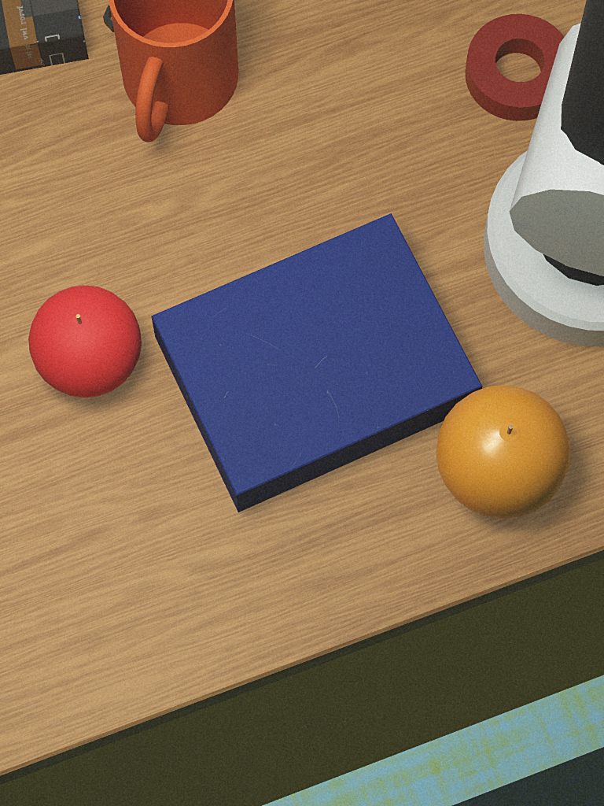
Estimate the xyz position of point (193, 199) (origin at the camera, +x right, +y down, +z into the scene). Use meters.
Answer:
(-0.070, -0.131, 1.288)

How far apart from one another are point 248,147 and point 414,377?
8.06 inches

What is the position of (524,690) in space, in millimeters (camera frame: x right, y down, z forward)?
(208, 268, 1860)

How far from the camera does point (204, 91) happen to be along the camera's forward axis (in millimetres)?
1272

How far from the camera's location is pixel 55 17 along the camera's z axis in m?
1.294

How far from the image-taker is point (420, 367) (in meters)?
1.210

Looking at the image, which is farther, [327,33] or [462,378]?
[327,33]

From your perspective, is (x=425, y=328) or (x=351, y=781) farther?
(x=425, y=328)

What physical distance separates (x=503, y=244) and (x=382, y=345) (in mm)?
102

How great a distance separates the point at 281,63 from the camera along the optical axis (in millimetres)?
1321

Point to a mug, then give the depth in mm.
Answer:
(175,68), 1234 mm

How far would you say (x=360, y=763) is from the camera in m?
1.837

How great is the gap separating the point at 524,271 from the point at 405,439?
0.127 meters

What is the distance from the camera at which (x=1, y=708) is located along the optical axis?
1.179 m

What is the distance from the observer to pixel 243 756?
6.035 ft

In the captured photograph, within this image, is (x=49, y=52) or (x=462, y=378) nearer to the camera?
(x=462, y=378)

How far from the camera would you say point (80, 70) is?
4.329 ft

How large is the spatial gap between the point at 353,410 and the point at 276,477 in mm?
62
